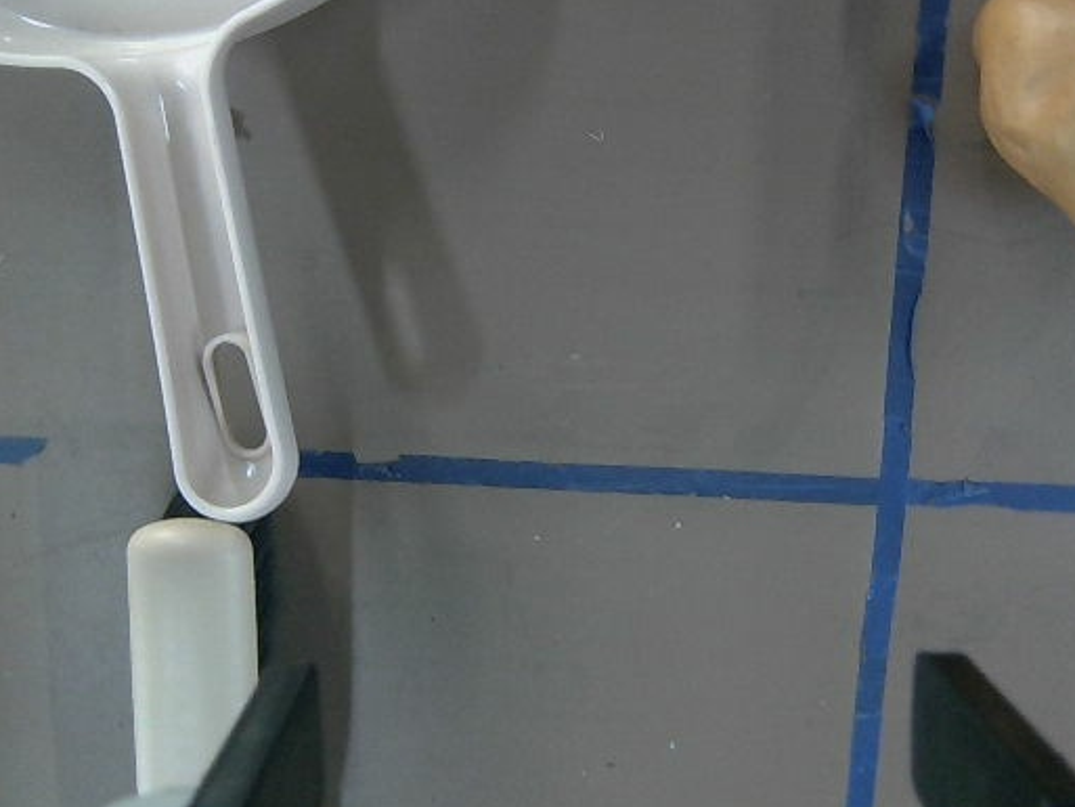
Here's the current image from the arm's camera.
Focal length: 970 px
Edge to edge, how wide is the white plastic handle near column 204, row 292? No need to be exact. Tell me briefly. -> Best guess: 29 millimeters.
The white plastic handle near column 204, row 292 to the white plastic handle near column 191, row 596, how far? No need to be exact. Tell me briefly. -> Looks like 102 millimeters.
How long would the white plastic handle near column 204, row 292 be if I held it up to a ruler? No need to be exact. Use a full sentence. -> I'd put the white plastic handle near column 204, row 292 at 127 millimeters.
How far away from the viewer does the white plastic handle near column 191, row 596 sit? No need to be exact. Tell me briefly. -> That's 301 millimeters.
